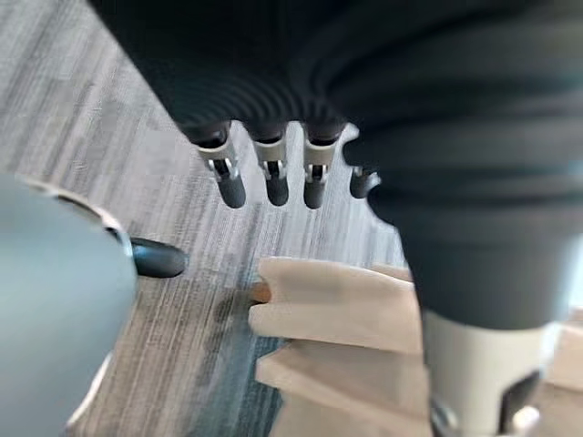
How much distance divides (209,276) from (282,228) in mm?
189

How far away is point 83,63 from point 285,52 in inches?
24.08

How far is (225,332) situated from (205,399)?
12.0cm

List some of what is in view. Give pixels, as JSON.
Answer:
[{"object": "beige bed skirt", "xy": [336, 309]}]

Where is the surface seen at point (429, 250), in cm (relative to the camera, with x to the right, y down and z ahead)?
(2.9, 0.5, 6.2)

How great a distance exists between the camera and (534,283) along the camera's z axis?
55mm

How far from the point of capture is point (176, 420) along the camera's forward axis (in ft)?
1.625

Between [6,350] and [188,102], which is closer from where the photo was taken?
[188,102]

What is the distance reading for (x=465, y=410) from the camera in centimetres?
7.0

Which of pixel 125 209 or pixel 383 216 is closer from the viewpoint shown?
pixel 383 216

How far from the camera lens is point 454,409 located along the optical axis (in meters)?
0.071

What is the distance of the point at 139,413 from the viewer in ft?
1.556

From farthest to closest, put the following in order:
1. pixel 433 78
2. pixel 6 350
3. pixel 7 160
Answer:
pixel 7 160 → pixel 6 350 → pixel 433 78

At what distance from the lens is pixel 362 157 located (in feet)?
0.218

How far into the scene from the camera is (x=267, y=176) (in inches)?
6.70

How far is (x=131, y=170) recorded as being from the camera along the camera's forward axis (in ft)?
1.635

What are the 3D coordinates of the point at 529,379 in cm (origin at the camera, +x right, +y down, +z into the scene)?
(5.4, 3.5, 6.4)

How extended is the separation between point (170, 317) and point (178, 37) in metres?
0.537
